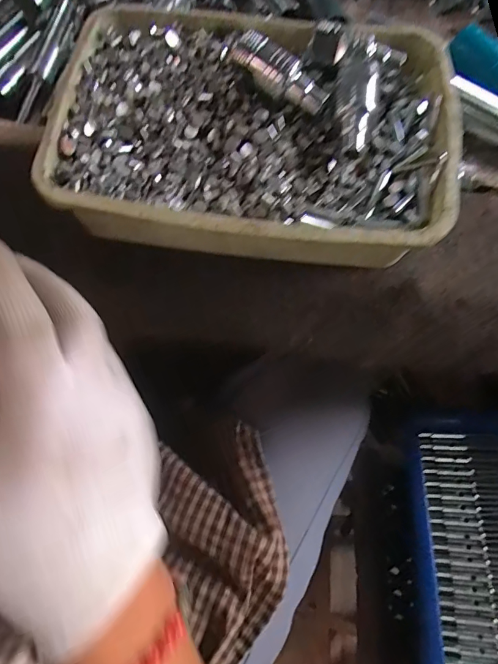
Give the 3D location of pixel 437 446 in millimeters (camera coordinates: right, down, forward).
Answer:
(214, 129, 479)

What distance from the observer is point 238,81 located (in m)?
0.221

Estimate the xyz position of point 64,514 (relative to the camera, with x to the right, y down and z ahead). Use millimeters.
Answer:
(-67, 66, 154)

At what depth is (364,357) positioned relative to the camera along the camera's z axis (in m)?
0.250

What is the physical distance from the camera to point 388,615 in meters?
0.479

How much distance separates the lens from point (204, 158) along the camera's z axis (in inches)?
8.35

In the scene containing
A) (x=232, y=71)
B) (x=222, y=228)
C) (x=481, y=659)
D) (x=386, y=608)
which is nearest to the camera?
(x=222, y=228)

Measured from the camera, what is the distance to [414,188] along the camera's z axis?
207 millimetres

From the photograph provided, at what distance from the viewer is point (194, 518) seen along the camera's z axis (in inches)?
12.33

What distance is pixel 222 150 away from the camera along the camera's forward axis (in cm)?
21.1

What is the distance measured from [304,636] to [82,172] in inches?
29.32

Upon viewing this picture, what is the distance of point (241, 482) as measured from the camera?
0.331 m

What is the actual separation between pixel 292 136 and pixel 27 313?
0.150m

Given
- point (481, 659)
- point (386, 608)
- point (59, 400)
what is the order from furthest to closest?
point (386, 608) → point (481, 659) → point (59, 400)

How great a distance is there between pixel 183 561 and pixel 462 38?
41.6 centimetres

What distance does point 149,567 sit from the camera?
17.6 cm

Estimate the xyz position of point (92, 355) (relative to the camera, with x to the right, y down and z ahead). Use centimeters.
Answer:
(-6.5, 1.0, 17.4)

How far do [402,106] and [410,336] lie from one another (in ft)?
0.410

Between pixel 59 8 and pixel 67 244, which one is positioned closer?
pixel 67 244

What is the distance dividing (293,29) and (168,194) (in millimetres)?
125

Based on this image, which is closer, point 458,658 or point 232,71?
point 232,71

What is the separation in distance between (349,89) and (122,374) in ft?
0.569
